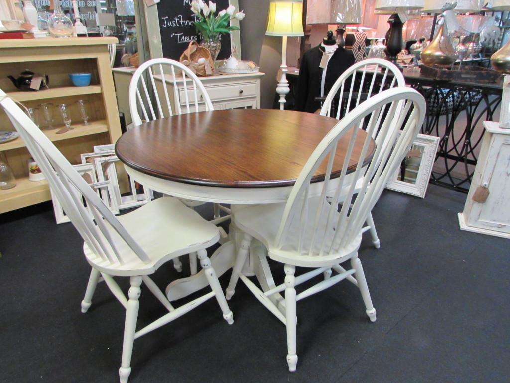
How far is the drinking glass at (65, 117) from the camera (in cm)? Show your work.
Edges: (61, 103), (70, 128)
Real size ≈ 17.1 cm
Apparent size = √((70 − 61)² + (128 − 103)²) = 27 px
Focal length ≈ 330 px
Distance = focal length × real size / apparent size = 330 × 17.1 / 27 = 209.0 cm
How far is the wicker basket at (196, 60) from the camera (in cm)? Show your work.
Edges: (183, 51), (214, 72)
Real size ≈ 27.0 cm
Apparent size = √((214 − 183)² + (72 − 51)²) = 37 px
Distance = focal length × real size / apparent size = 330 × 27.0 / 37 = 240.8 cm
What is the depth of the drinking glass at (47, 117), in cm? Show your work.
Edges: (45, 103), (48, 129)
Real size ≈ 17.0 cm
Apparent size = √((48 − 45)² + (129 − 103)²) = 26 px
Distance = focal length × real size / apparent size = 330 × 17.0 / 26 = 215.8 cm
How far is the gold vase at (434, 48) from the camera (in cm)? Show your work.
Edges: (441, 25), (441, 66)
Real size ≈ 30.9 cm
Apparent size = 66 − 25 = 41 px
Distance = focal length × real size / apparent size = 330 × 30.9 / 41 = 248.7 cm
